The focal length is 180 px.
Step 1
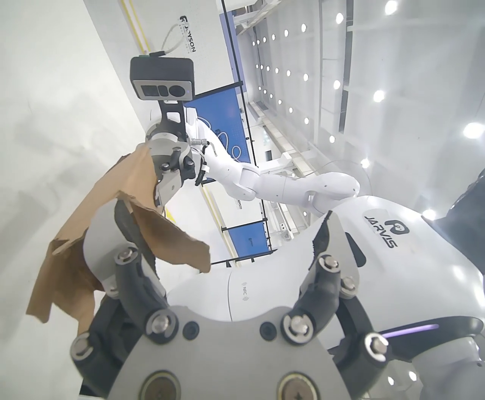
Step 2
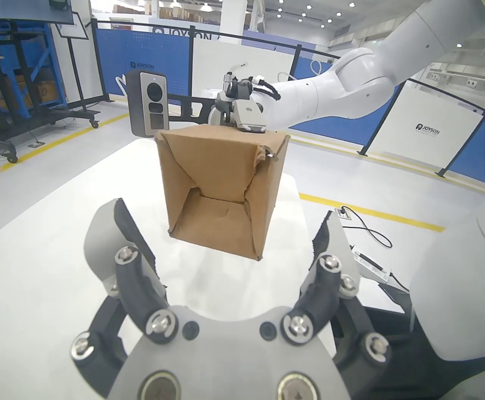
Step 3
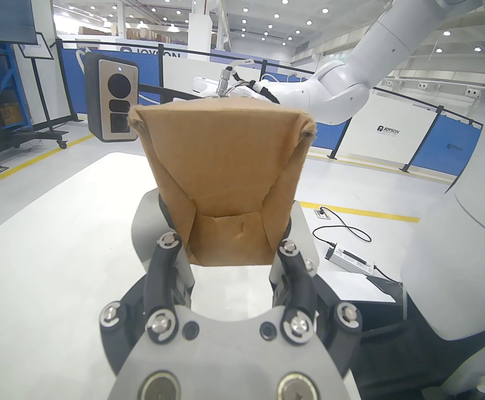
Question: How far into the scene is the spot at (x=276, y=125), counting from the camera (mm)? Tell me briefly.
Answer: About 70 mm.

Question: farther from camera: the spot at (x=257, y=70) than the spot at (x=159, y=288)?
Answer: yes

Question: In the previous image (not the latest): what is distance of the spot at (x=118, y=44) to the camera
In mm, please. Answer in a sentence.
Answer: The spot at (x=118, y=44) sits about 2481 mm away.

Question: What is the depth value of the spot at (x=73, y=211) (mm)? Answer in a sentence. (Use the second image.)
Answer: Its depth is about 356 mm.

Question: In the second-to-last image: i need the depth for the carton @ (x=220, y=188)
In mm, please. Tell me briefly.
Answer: Estimated at 134 mm.

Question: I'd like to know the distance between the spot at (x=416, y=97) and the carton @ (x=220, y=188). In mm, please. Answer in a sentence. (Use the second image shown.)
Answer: The distance is about 3639 mm.

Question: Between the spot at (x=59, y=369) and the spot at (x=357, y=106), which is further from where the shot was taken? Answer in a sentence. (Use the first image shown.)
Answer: My answer is the spot at (x=357, y=106).

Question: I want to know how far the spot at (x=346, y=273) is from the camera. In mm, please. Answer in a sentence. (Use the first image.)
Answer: The depth is 79 mm.

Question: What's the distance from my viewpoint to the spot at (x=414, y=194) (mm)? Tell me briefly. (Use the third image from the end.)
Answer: Looks like 3543 mm.

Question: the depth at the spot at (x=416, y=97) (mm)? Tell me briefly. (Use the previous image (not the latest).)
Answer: Close to 2267 mm.

